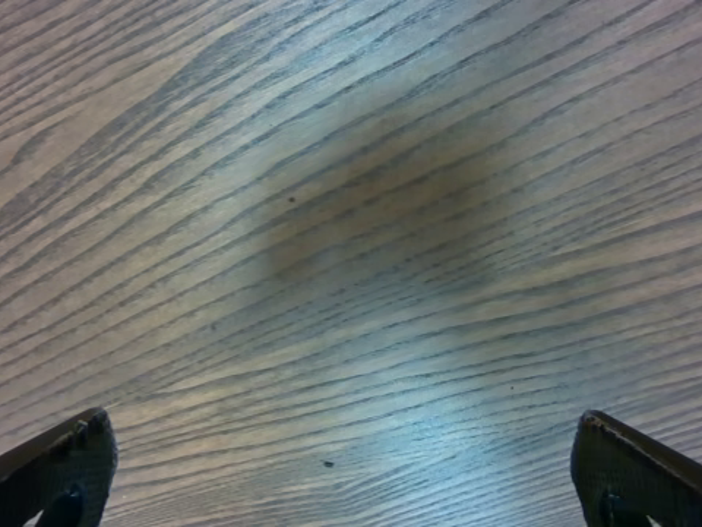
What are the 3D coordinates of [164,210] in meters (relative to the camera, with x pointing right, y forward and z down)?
(-0.074, 0.187, -0.021)

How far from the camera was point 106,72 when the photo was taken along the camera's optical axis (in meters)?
0.173

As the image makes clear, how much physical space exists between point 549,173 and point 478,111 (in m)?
0.034

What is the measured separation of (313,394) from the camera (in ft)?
0.679

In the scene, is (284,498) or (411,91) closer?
(411,91)

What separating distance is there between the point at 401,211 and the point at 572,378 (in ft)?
0.323

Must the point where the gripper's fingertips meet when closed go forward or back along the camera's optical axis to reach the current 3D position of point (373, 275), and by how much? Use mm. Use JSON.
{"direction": "forward", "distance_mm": 93}

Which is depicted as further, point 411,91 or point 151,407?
point 151,407

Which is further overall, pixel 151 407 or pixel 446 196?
pixel 151 407

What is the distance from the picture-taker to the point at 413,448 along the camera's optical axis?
211 mm

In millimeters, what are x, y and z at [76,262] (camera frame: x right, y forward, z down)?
(-116, 198, 0)

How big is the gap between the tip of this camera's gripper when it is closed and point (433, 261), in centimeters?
10.2

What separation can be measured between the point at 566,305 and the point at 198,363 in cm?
15.5

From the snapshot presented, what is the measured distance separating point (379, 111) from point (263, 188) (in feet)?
0.169

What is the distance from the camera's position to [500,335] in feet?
0.626

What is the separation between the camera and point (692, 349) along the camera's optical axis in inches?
7.32

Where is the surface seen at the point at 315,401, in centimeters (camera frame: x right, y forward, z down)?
(-1.6, 20.8, 6.1)

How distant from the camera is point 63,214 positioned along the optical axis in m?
0.192

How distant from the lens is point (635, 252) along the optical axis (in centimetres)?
17.6

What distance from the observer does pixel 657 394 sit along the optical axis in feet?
0.633

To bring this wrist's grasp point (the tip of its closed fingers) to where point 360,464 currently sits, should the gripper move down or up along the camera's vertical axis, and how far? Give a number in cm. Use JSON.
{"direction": "down", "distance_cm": 5.7}

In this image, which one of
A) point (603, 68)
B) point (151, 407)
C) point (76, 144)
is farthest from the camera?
point (151, 407)

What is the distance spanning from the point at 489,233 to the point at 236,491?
169 millimetres

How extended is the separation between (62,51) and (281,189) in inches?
3.76

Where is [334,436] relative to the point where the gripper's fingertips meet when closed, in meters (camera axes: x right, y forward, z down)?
(-0.005, 0.118, 0.043)

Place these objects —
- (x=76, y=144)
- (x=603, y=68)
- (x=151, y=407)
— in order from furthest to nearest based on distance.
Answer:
(x=151, y=407), (x=76, y=144), (x=603, y=68)

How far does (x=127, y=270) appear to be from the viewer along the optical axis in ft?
0.645
